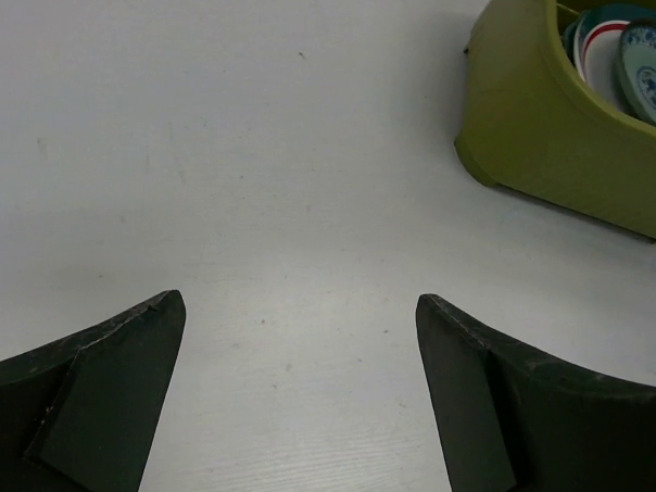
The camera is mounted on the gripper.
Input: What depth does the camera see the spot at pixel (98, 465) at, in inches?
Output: roughly 3.6 in
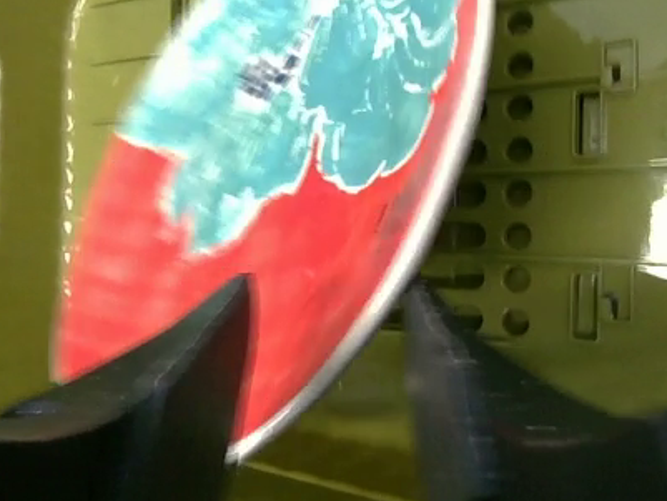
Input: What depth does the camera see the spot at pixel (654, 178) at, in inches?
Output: roughly 8.6 in
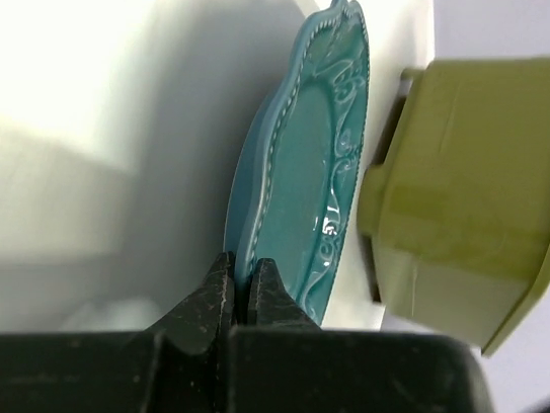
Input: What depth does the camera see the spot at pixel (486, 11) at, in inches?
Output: roughly 23.5 in
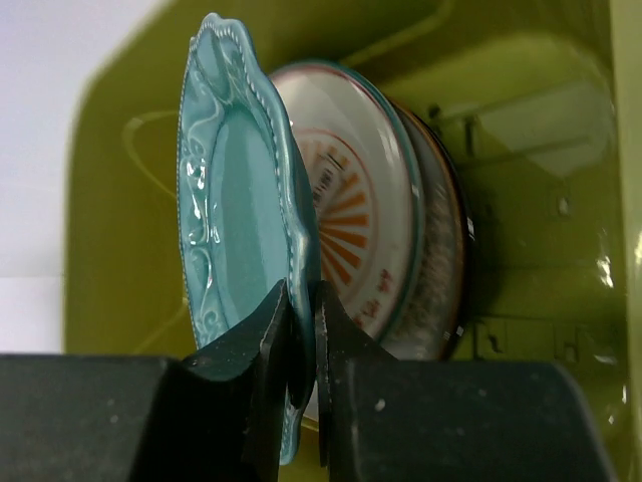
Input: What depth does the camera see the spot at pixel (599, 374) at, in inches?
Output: roughly 8.0 in
